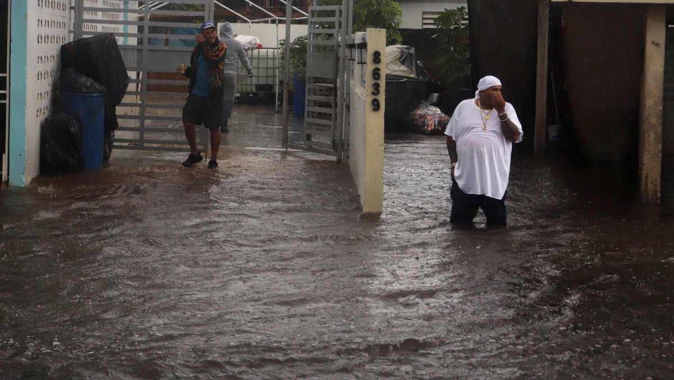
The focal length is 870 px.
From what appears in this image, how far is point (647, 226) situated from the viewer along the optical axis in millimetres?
8352

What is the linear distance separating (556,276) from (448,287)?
0.91 meters

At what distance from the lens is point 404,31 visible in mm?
22422

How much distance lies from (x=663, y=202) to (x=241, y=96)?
15.6 meters

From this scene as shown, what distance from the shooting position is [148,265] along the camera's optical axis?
6.47 metres

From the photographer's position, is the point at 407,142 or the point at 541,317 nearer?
the point at 541,317

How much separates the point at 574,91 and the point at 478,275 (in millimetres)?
7343

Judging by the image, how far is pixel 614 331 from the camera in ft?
16.9

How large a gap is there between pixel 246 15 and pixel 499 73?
1713cm

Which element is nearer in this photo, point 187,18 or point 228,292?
point 228,292

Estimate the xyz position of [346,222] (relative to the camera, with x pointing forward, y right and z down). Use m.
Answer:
(8.31, 0.09, 0.31)

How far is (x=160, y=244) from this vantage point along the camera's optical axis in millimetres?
7141

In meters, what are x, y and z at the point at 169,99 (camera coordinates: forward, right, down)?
(23.25, -4.44, -2.41)

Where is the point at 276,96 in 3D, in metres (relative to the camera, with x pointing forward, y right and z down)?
(22.33, -1.56, -2.39)

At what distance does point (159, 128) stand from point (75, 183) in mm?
2514

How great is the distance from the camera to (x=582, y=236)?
25.8 feet

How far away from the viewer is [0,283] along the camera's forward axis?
585cm

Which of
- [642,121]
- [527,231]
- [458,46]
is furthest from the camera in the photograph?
[458,46]

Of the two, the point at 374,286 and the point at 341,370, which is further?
the point at 374,286

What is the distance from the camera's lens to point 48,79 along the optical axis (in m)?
10.6

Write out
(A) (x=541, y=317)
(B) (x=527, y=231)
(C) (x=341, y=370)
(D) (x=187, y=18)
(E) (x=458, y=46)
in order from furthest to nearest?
(D) (x=187, y=18)
(E) (x=458, y=46)
(B) (x=527, y=231)
(A) (x=541, y=317)
(C) (x=341, y=370)

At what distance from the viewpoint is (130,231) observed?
24.9 ft

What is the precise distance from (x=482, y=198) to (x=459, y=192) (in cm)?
22
